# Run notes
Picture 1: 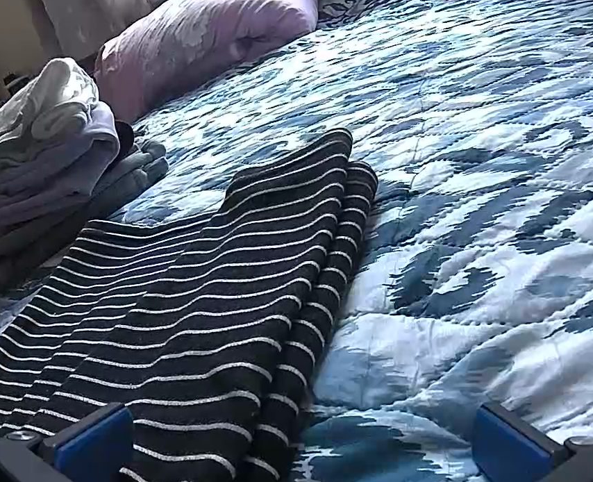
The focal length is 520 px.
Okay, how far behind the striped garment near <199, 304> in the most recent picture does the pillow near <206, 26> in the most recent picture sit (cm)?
101.3
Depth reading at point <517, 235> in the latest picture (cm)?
20.2
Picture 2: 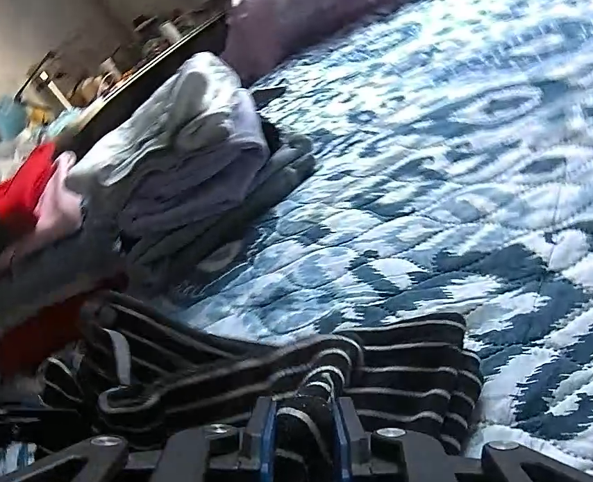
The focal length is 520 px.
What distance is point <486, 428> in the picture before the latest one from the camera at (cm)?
11.1
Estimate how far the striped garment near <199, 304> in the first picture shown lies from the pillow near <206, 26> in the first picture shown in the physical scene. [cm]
117.8
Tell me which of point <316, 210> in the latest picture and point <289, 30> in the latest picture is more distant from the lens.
point <289, 30> in the latest picture
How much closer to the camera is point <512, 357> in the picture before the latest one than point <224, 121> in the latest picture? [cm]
36.7
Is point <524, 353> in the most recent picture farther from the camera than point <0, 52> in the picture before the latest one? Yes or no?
No
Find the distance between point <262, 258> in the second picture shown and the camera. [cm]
47.4
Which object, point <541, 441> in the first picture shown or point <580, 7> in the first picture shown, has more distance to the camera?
point <580, 7> in the first picture shown
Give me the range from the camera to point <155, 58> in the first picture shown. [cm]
128.3
